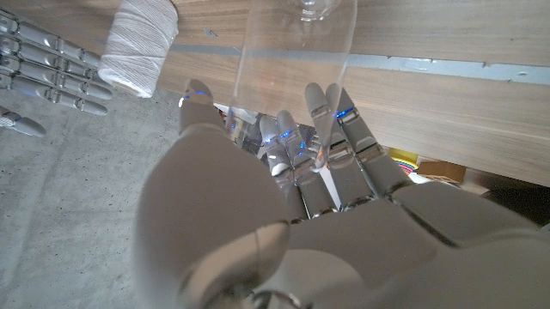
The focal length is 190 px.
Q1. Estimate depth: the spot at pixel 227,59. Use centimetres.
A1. about 29.3 cm

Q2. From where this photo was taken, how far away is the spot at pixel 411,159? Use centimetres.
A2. about 48.7 cm

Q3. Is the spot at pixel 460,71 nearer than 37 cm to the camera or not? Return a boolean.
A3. true

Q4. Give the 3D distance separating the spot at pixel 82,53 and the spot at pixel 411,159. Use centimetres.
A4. about 65.6 cm

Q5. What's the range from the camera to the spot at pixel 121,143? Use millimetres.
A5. about 748 mm

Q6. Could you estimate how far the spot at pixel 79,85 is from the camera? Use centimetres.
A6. about 25.9 cm

